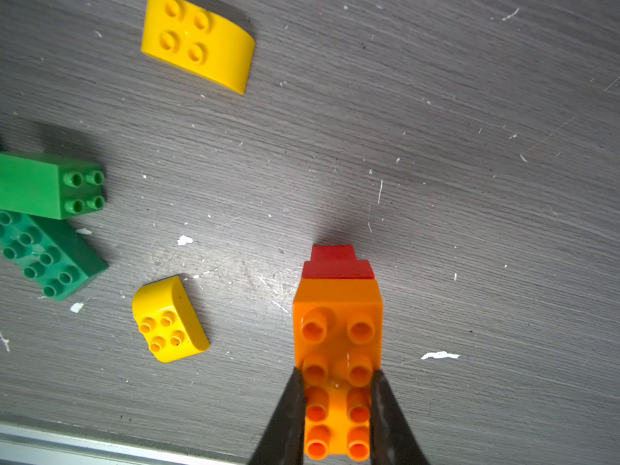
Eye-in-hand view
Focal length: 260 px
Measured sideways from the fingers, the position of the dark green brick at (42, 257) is 0.197 meters left.
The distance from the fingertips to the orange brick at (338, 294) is 0.032 meters.
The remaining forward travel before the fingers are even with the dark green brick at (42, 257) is 0.082 meters.
